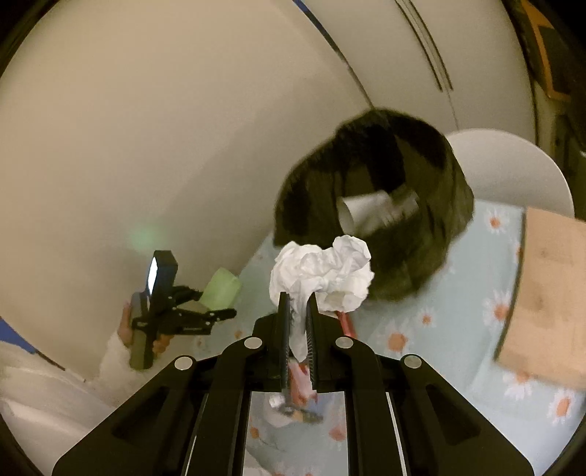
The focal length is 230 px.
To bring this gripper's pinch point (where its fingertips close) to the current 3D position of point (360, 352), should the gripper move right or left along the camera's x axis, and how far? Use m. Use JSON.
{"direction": "right", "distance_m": 0.023}

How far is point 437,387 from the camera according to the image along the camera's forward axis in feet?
0.158

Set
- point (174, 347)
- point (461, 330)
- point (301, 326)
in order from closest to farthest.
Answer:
point (301, 326)
point (461, 330)
point (174, 347)

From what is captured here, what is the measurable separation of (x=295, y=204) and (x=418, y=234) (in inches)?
7.98

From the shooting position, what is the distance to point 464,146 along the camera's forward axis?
322 millimetres

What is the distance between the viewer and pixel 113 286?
1.427 ft

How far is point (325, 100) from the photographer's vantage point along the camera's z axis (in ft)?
2.346

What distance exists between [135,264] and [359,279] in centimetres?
54.7

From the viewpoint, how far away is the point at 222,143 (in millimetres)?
543

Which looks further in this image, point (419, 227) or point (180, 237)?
point (180, 237)

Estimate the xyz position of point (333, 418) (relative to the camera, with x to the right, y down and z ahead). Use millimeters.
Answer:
(59, 249, 246)

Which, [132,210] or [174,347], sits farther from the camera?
[174,347]

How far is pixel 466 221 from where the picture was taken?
18.7 centimetres

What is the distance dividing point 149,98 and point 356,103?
3.244 ft

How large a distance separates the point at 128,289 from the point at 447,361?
0.669 meters

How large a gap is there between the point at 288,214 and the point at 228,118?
16.23 inches

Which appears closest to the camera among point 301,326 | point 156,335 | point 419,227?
point 301,326

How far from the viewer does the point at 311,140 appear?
2.329 ft

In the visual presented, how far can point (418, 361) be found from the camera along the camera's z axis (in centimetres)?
6.1

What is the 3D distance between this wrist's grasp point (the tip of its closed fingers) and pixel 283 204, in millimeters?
205

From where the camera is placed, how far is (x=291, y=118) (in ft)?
2.132

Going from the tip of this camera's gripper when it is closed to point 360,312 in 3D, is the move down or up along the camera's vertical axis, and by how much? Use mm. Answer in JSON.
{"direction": "down", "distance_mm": 72}

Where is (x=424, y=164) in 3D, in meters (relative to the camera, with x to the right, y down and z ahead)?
(0.201, -0.120, 0.285)

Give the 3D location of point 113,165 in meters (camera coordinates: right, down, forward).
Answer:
(-0.424, -0.185, 0.387)

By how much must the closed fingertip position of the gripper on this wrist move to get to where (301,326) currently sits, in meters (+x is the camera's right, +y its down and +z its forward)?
(0.005, 0.013, -0.001)

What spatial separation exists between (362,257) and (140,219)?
0.528 metres

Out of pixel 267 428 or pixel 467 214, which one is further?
pixel 267 428
